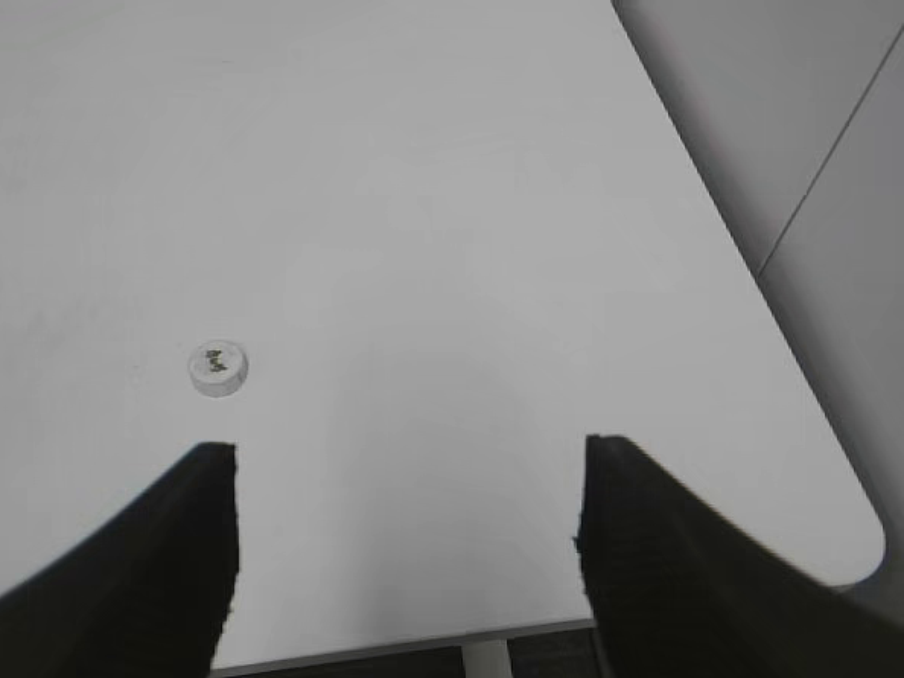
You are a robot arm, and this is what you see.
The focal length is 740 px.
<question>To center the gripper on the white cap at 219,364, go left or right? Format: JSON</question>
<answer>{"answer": "left"}</answer>
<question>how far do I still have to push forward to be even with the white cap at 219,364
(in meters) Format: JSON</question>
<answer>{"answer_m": 0.26}</answer>
